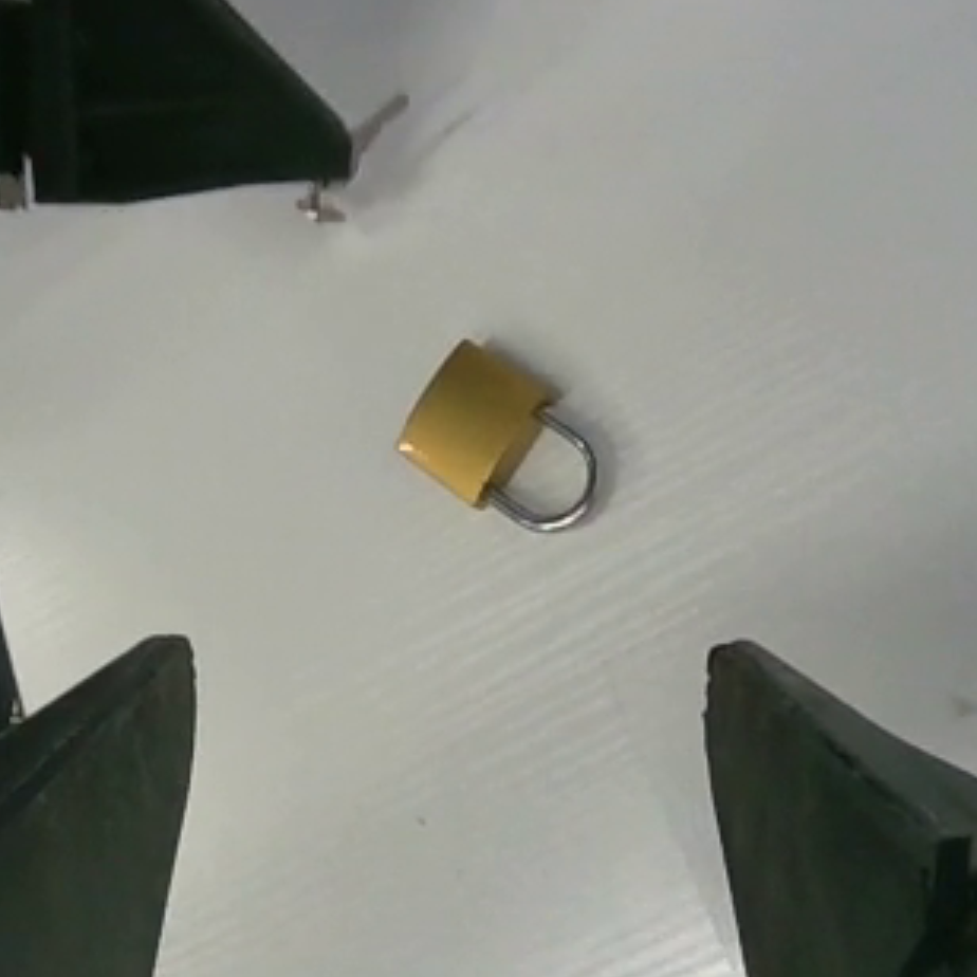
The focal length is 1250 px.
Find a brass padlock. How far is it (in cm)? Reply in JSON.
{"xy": [483, 413], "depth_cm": 33.3}
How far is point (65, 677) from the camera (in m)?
0.408
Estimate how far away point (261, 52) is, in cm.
31.3
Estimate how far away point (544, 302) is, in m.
0.343
